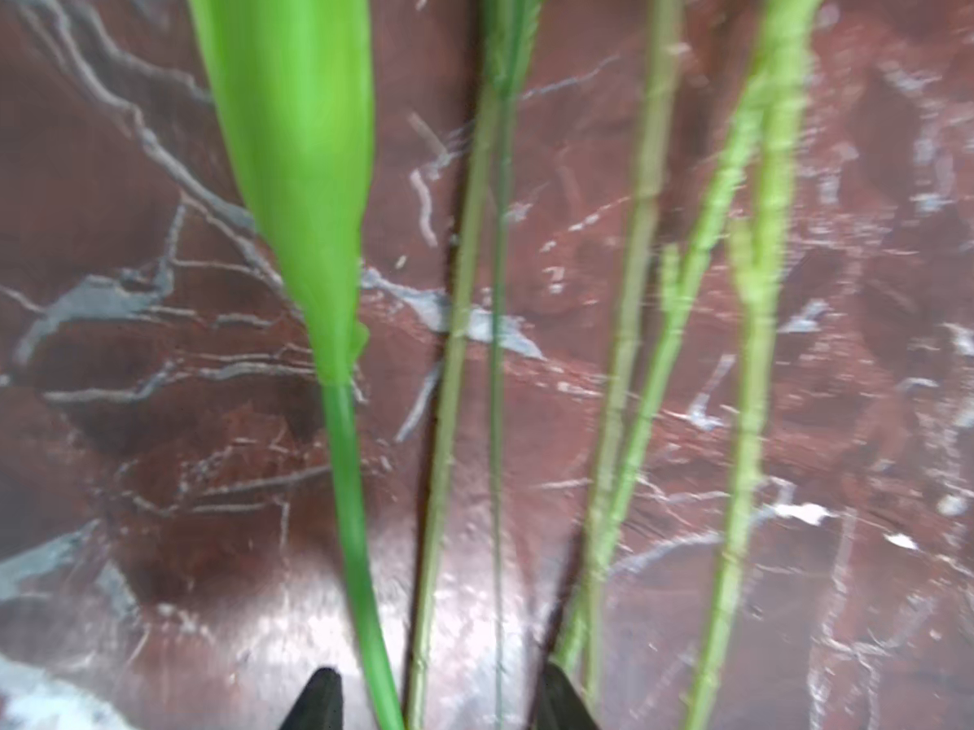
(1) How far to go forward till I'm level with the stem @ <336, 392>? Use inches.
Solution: 1.1 in
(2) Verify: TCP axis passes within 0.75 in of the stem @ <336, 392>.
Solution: no
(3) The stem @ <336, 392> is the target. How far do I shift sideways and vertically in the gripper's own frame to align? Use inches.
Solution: left 0.7 in, then up 1.5 in
